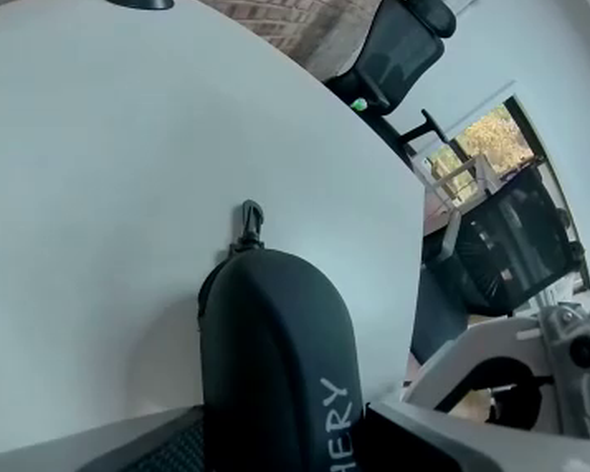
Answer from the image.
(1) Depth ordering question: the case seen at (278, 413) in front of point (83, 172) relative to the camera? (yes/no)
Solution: Yes.
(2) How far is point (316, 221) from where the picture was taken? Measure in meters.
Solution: 0.208 meters.
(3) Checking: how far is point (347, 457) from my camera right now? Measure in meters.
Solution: 0.079 meters.
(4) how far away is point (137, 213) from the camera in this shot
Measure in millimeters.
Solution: 130 millimeters.
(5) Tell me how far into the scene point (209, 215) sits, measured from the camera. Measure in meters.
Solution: 0.155 meters.
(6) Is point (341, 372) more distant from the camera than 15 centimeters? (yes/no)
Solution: No.
